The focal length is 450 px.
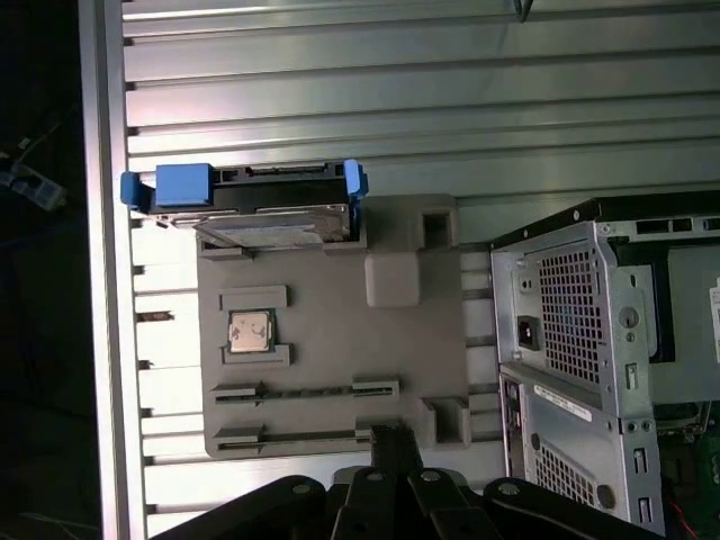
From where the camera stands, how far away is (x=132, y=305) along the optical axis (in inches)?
14.68

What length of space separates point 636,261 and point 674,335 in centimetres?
4.6

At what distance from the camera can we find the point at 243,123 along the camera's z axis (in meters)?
0.38

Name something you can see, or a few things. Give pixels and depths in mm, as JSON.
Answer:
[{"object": "grey fixture plate", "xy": [326, 338], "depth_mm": 367}, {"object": "blue-railed disk", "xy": [253, 210], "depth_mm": 222}]

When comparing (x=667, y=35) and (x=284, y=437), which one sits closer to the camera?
(x=284, y=437)

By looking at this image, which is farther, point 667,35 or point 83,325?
point 83,325

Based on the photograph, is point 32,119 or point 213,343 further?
point 32,119

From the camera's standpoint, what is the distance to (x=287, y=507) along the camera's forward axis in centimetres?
9.9

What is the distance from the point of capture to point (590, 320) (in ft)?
0.81

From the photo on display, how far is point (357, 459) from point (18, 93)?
1.40 meters

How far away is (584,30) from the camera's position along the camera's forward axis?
38.8 cm

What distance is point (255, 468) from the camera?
0.37 meters

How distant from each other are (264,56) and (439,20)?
0.16m

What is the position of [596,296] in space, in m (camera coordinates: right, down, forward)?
(0.114, 0.010, 0.212)

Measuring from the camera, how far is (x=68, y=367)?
1.16 metres

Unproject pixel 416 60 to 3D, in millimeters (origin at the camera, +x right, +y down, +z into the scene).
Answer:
(49, -188, 385)

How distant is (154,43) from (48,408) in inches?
45.15

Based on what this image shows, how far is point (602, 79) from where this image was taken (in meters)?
0.39
